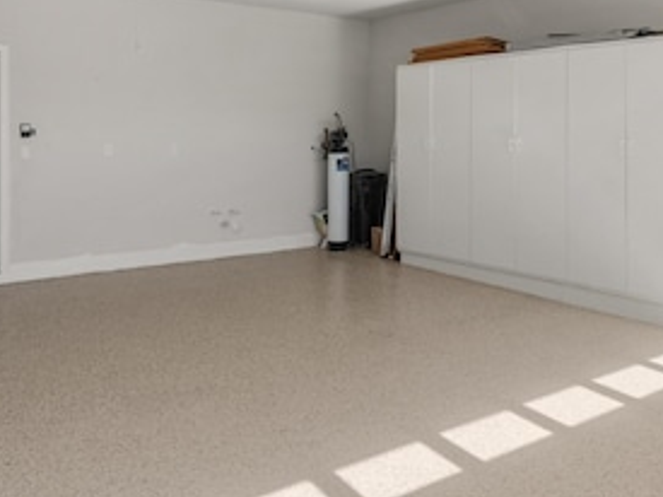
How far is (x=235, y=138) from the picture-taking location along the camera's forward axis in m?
8.27

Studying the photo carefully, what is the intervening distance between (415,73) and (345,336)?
10.6ft

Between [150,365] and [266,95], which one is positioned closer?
[150,365]

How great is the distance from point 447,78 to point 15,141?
3.90 m

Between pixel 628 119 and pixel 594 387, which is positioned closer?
pixel 594 387

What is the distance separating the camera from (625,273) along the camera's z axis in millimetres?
5329

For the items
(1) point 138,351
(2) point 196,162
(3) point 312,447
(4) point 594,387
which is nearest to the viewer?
(3) point 312,447

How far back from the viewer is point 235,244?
843 centimetres

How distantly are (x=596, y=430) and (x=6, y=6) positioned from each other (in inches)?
242

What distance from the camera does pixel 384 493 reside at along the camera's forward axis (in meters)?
2.92

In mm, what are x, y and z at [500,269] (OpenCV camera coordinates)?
(1489, 174, 6516)

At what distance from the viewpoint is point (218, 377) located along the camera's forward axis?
4.37 meters

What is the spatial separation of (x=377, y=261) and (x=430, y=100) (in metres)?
1.82

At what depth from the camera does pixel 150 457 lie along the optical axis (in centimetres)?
337

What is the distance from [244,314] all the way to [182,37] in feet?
11.2

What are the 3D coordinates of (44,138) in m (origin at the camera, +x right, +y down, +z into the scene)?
(-2.55, -1.03, 7.29)

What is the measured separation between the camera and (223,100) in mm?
8141

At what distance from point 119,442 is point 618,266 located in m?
3.59

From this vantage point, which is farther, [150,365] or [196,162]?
[196,162]

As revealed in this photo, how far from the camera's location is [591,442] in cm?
327

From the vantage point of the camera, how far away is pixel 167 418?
12.5 ft

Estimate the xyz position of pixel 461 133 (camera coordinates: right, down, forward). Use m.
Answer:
(1.20, -1.05, 6.77)

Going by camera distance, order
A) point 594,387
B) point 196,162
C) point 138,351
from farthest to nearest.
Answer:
point 196,162 > point 138,351 > point 594,387
